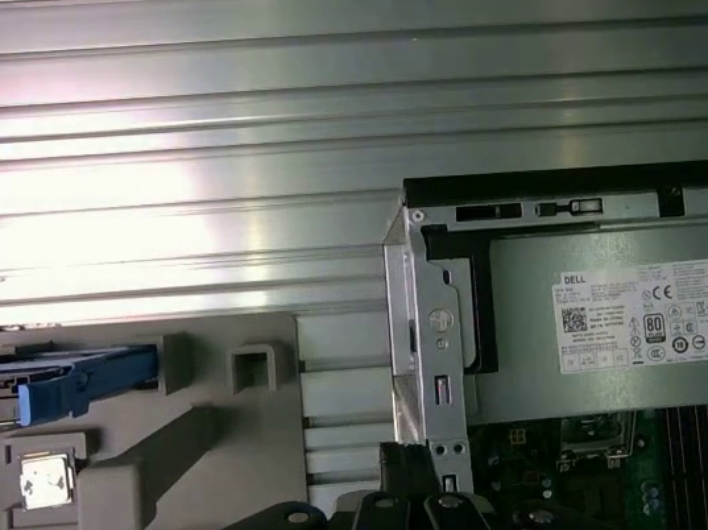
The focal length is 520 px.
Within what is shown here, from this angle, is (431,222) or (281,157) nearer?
(431,222)

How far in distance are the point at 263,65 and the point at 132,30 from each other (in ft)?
0.329

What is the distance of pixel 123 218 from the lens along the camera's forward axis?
14.94 inches

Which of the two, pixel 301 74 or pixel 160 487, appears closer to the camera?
pixel 160 487

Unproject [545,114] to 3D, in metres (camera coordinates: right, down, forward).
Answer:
(0.142, -0.112, 0.381)

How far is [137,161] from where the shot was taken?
0.382 m

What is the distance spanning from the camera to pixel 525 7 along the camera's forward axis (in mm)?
385

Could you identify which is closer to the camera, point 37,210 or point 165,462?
point 165,462

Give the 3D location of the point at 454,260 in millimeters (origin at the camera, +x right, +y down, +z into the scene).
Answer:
(40, -2, 204)

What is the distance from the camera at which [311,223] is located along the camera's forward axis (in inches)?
14.86

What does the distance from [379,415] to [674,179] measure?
0.242 metres

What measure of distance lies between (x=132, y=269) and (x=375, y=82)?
0.222 metres

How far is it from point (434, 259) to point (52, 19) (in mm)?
362

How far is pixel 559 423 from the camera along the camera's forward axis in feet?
1.127

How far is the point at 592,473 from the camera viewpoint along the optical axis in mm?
344

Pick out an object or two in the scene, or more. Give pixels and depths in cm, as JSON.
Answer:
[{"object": "disk", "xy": [75, 379], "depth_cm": 23.8}]

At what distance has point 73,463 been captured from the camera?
351 mm

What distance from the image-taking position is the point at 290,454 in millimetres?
363
